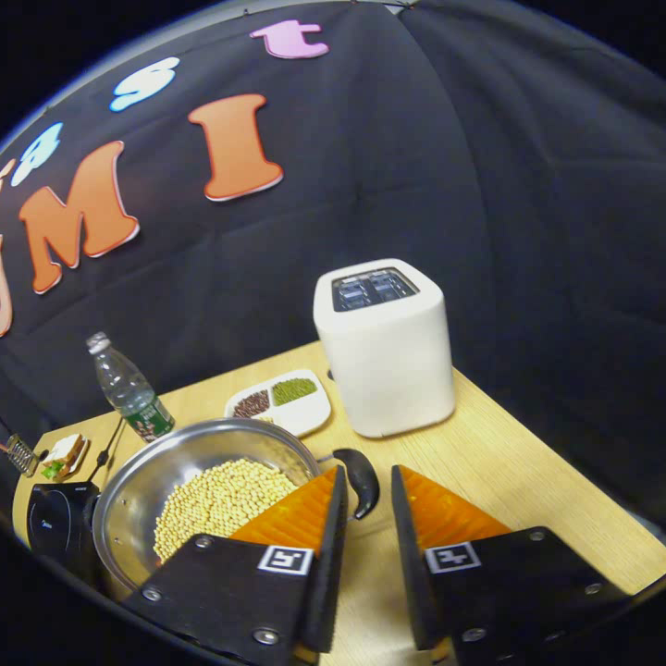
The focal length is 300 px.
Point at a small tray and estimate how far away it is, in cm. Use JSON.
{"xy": [299, 414], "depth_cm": 34.7}
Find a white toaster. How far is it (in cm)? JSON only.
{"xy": [381, 322], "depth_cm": 23.3}
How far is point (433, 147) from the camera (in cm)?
55.6
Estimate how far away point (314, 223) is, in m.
0.558
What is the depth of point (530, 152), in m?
0.441
